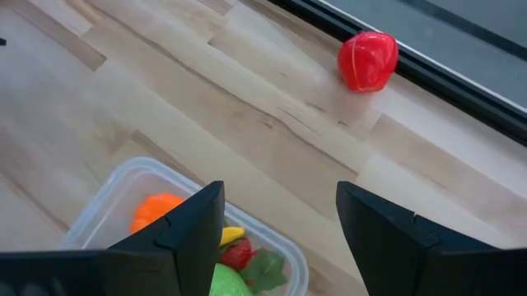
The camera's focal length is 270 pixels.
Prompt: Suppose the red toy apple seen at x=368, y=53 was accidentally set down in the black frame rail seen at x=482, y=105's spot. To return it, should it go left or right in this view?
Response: left

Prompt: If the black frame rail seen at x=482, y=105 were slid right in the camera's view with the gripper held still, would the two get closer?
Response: no

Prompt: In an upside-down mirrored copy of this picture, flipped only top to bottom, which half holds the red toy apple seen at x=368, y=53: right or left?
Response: right

